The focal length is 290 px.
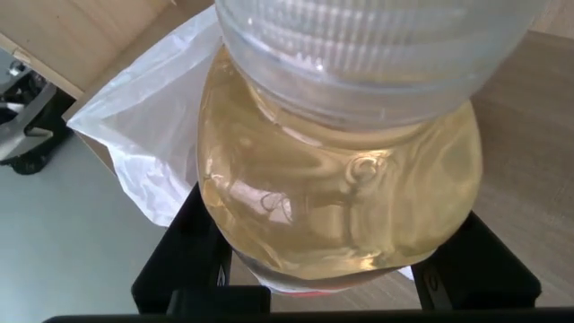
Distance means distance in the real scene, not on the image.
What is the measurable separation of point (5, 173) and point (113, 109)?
1996 millimetres

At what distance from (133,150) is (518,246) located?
39.5cm

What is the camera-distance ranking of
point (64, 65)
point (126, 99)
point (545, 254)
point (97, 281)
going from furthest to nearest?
point (97, 281), point (64, 65), point (126, 99), point (545, 254)

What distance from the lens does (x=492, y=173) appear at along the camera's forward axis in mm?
306

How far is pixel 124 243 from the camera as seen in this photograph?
4.160ft

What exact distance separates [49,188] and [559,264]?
1.987 metres

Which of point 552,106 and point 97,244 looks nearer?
point 552,106

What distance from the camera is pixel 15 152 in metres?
1.428

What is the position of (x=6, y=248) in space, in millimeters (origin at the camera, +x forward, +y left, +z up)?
(1416, 1369, -437)

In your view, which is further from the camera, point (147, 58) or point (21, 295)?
point (21, 295)

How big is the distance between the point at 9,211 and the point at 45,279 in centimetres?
55.0

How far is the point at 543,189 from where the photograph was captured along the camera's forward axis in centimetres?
28.5

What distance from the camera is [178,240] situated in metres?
0.078

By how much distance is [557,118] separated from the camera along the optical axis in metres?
0.312

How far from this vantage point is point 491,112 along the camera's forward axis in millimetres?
336

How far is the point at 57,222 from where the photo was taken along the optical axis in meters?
1.416

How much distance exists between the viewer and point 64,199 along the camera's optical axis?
1.482m

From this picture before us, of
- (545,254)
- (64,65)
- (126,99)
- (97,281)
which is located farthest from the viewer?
(97,281)

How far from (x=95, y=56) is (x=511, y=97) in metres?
0.707

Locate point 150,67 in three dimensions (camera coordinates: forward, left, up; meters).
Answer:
(0.309, 0.145, 0.097)

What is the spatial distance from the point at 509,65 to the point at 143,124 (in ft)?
1.455

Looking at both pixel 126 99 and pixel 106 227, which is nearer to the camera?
pixel 126 99

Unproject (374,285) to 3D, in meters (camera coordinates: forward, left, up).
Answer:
(0.287, -0.085, -0.124)
